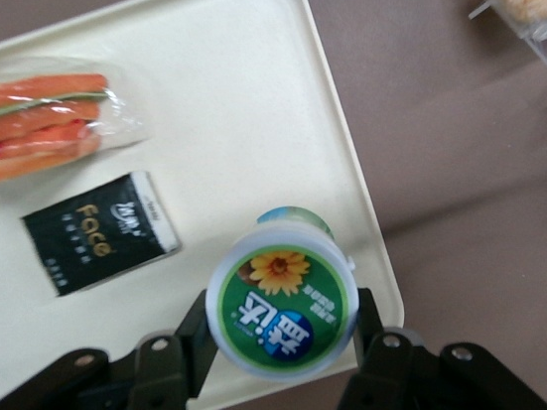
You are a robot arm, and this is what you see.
would the black packet at pixel x=99, y=231 travel farther from the camera or closer to it on its way to the cap at pixel x=285, y=334? Closer
Which way does the wrapped sandwich at pixel x=50, y=126 have to go in the picture to reach the black packet at pixel x=99, y=231? Up or down? Down
The cap at pixel x=285, y=334 is where the black packet at pixel x=99, y=231 has to end up. Which way does it move, left or right? Right
